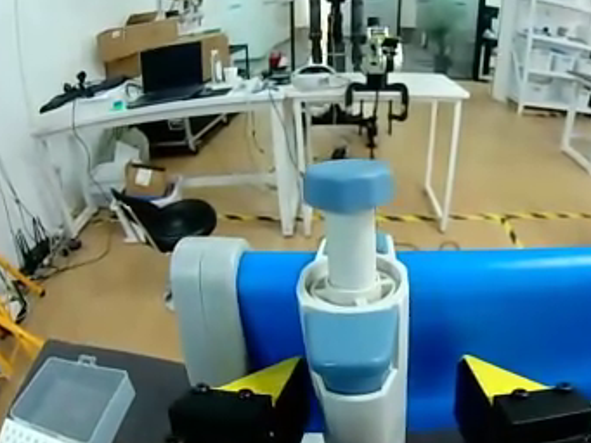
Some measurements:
1. How far into the scene is the blue pipette stand at column 588, row 301, counting from the camera (feet)?
0.3
2. in the picture how much farther away pixel column 543, row 192 is than pixel column 122, row 310
Answer in feet.
1.5
3. Camera-to-pixel column 146, row 123 range (feet)?
9.4
4. I want to know how far the blue pipette stand at column 588, row 301 is from pixel column 524, row 127. Answer in feet.
12.7
5. What depth does the camera see pixel column 543, row 57 at (feet)?
10.5
6. the depth at pixel column 503, row 383 (feet)?
0.3
